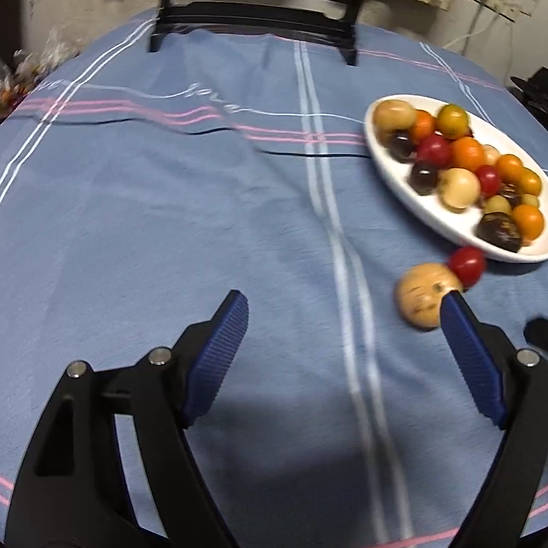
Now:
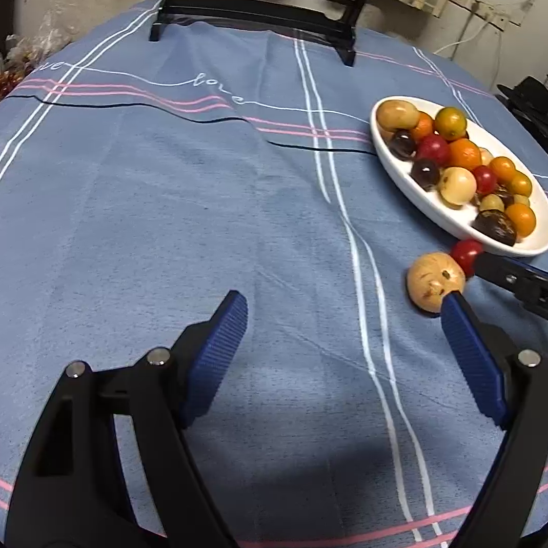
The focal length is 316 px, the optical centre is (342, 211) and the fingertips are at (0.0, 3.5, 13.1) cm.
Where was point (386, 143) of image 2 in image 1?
[382, 146]
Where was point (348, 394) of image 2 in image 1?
[328, 412]
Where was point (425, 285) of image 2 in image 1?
[414, 300]
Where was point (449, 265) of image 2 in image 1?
[444, 276]
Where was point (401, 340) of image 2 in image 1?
[388, 357]
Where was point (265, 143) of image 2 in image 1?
[255, 153]
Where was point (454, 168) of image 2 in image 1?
[455, 170]
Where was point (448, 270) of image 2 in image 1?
[441, 282]
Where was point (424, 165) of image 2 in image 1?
[422, 168]
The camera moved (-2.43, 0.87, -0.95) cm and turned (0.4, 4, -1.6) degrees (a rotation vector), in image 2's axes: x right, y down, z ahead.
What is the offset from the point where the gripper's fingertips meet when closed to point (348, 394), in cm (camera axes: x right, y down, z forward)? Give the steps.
In image 1: (328, 412)
Lens distortion: too large to triangulate
Estimated depth: about 15.0 cm
Right of the camera: about 0.3 cm
Down from the camera: about 9.9 cm
From the fingertips = (right, down, depth) - fingertips = (0.3, 9.9, 15.0) - (0.0, 3.5, 13.1) = (0.3, 6.4, 1.9) cm
If I closed now, would that point be between the fingertips? no
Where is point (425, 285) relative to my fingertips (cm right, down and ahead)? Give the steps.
In image 1: (414, 300)
Lens distortion: small
Without the rotation = (414, 300) rotated by (-0.4, -4, 1.6) degrees = (389, 303)
Disparity in x = 389 - 425 = -36 px
Pixels from centre = 389 - 342 = 47 px
Depth = (focal length * move right - pixels from centre * move ahead) / disparity = (316 * (-2.43) - 47 * (-0.95)) / (-36) = (-767.88 - (-44.65)) / (-36) = -723.23 / (-36) = 20.1 cm
Right of the camera: about 5.5 cm
Down from the camera: about 4.9 cm
From the fingertips = (right, down, depth) - fingertips = (5.5, 4.9, 20.1) - (0.0, 3.5, 13.1) = (5.5, 1.4, 7.0) cm
If I closed now, would that point be between the fingertips? no
